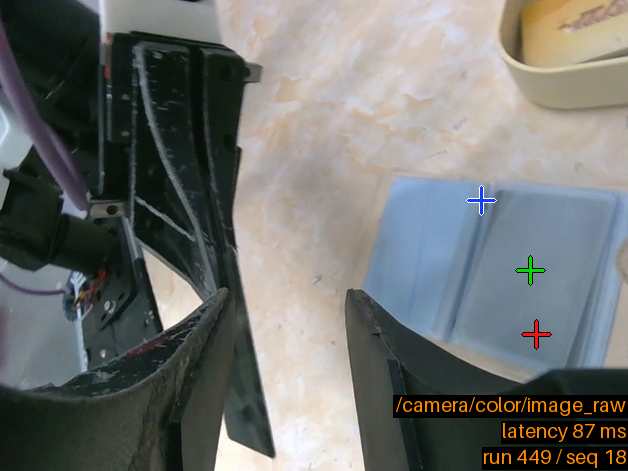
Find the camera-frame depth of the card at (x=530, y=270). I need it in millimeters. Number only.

220

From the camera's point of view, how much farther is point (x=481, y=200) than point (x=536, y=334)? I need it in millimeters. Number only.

38

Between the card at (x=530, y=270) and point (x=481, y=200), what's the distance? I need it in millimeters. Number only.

50

